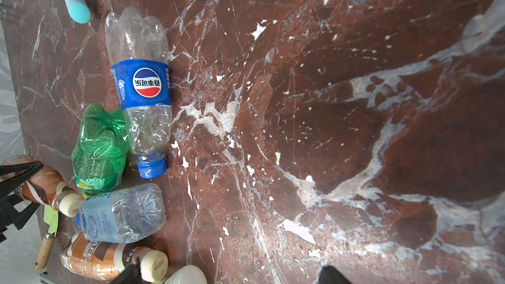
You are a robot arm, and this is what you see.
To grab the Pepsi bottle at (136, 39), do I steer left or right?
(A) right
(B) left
(B) left
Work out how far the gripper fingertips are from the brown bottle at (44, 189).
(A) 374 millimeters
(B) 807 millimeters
(A) 374 millimeters
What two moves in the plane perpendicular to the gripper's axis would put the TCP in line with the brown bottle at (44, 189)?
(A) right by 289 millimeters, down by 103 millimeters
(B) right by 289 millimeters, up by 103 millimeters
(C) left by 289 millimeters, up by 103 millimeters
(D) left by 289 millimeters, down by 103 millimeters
(D) left by 289 millimeters, down by 103 millimeters
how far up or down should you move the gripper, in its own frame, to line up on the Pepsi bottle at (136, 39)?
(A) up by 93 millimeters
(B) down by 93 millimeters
(A) up by 93 millimeters
